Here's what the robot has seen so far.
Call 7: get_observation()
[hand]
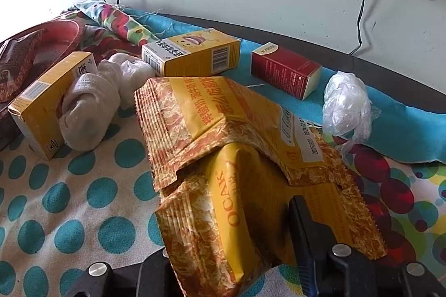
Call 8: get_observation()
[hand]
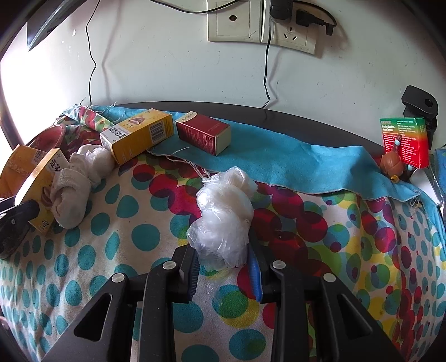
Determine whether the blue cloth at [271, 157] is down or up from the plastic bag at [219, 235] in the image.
Up.

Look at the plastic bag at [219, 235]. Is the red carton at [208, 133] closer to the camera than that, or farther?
Farther.

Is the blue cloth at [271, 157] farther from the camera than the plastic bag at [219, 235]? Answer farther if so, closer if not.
Farther.

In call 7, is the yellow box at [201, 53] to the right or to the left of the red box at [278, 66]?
Left.

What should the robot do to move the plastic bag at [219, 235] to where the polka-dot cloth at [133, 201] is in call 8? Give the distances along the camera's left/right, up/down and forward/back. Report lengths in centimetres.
Left 8.1 centimeters, up 1.4 centimeters, forward 5.3 centimeters.

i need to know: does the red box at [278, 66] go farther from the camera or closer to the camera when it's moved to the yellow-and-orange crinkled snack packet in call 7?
Closer.

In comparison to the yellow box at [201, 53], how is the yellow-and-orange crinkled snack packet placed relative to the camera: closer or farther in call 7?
Closer.

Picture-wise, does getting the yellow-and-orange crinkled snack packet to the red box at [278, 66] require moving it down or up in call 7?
Up.

